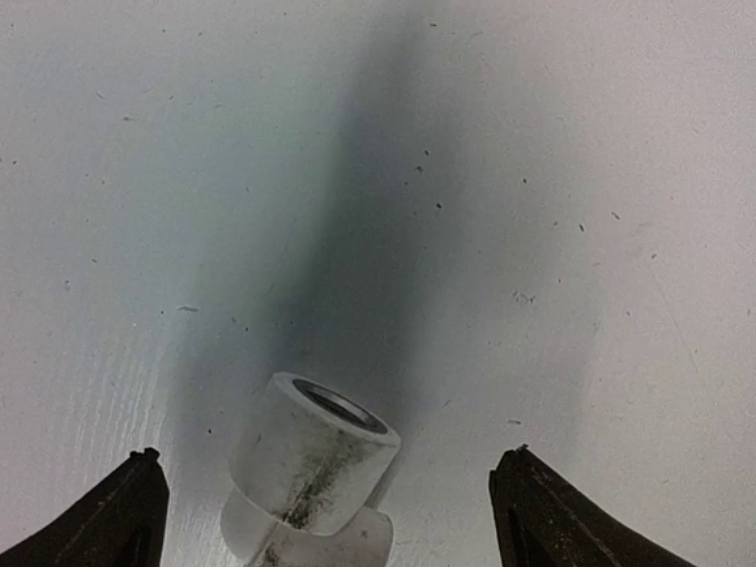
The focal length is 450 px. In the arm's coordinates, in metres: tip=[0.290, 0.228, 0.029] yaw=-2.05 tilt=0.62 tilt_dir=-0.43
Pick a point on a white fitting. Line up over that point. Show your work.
White fitting: pixel (310, 457)
Going straight down, the gripper lands at: (338, 477)
Gap right in the picture ~ -0.007 m
Gap up in the picture ~ 0.004 m
Picture right, in the arm's axes = (cos(yaw), sin(yaw)) = (cos(-2.05), sin(-2.05)) = (-0.461, -0.887)
Picture up, in the arm's axes = (-sin(yaw), cos(yaw)) = (0.887, -0.461)
Move = gap right * picture right + gap up * picture up = -0.007 * (-0.461, -0.887) + 0.004 * (0.887, -0.461) = (0.007, 0.004) m
Goal = tip + move = (0.290, 0.228) + (0.007, 0.004) = (0.297, 0.232) m
Length of the move = sqrt(0.007**2 + 0.004**2) = 0.008 m
Already lined up (within 0.02 m)? 0.008 < 0.02, so yes
